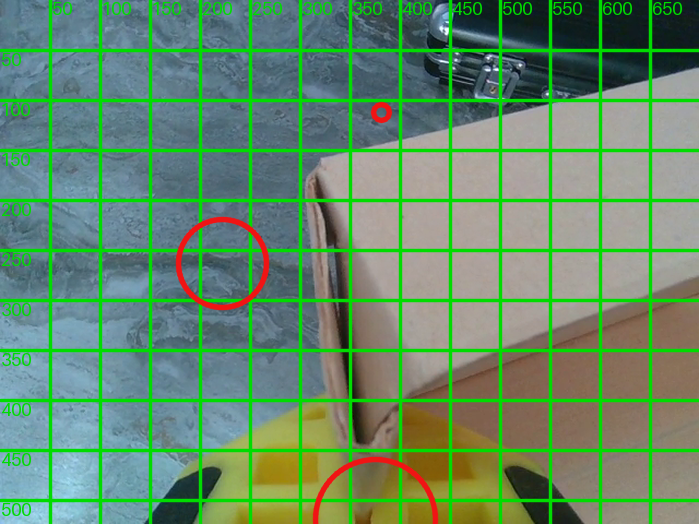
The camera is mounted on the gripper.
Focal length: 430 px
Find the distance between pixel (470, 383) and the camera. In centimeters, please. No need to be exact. Roughly 14 cm.
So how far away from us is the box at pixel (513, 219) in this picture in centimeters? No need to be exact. Roughly 7 cm.
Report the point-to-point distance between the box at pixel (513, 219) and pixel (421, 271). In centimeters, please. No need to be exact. Roughly 2 cm.
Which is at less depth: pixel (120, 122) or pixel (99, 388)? Pixel (99, 388).
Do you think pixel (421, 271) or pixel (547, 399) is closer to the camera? Pixel (421, 271).
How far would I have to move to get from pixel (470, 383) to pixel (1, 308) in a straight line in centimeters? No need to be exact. Roughly 32 cm.
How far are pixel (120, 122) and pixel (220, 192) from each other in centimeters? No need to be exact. Roughly 10 cm.
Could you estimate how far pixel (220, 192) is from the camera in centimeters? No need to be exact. Roughly 31 cm.
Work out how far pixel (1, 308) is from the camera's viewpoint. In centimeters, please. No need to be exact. Roughly 30 cm.
